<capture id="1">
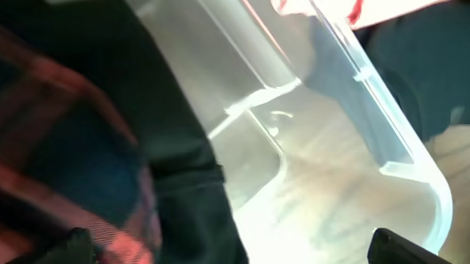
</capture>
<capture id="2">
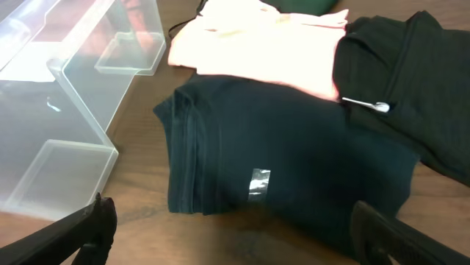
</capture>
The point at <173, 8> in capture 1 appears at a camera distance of 223 mm.
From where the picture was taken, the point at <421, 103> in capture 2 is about 192 mm away.
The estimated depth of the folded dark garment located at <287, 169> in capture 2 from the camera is 166 mm.
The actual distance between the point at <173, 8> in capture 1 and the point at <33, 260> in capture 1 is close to 200 mm.
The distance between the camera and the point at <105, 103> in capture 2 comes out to 251 mm.
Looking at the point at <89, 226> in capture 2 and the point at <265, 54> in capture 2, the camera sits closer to the point at <89, 226> in capture 2.
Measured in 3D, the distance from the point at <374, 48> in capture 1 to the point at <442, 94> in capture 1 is 78 mm.
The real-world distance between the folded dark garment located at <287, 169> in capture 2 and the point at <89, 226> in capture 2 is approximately 123 mm.
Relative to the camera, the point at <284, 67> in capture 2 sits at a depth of 223 mm.
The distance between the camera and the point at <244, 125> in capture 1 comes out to 244 mm.
